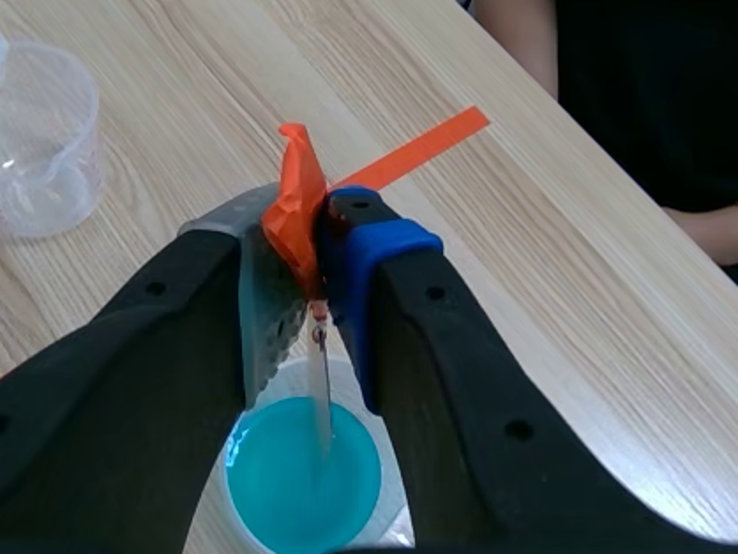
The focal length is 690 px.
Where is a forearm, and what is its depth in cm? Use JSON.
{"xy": [516, 9], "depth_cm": 69.8}
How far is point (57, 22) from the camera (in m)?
0.50
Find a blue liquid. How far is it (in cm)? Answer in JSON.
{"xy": [304, 507], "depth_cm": 36.0}
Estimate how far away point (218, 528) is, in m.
0.36
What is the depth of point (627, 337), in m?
0.47
